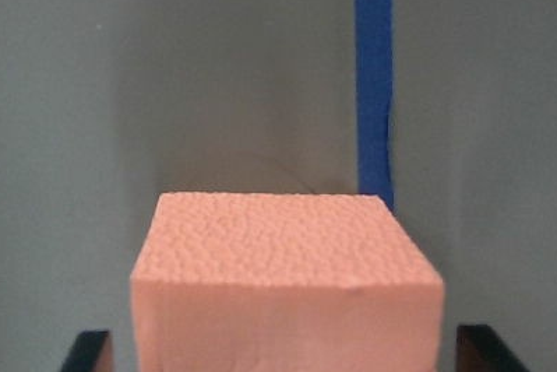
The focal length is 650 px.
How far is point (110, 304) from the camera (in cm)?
18.4
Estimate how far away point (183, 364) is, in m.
0.121
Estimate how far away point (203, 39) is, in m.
0.173
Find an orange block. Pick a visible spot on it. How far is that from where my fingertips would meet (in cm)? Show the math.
Where the fingertips would meet: pixel (281, 350), depth ≈ 16.0 cm
Orange block: pixel (288, 311), depth ≈ 11.9 cm
Ahead = object depth − fingertip depth = 11.9 − 16.0 = -4.1 cm
Right of the fingertips ≈ -0.2 cm
Down from the fingertips ≈ -2.2 cm
Total distance = √(ahead² + right² + down²) = √((-4.1)² + (-0.2)² + (-2.2)²) = 4.7 cm
